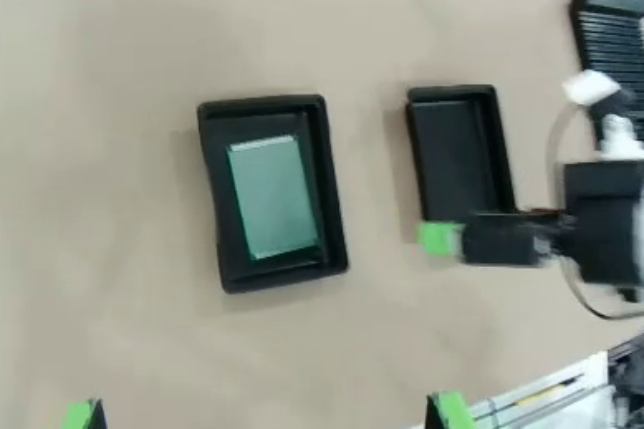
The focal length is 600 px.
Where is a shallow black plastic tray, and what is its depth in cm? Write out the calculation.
Pixel: (245, 118)
Edge pixels: (259, 98), (286, 284)
Apparent size = √((286 - 259)² + (284 - 98)²) = 188 px
True size ≈ 18.9 cm
Distance = focal length · true size / apparent size = 600 · 18.9 / 188 = 60.3 cm
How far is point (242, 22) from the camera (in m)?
0.621
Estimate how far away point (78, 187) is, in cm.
55.9
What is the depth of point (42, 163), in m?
0.547
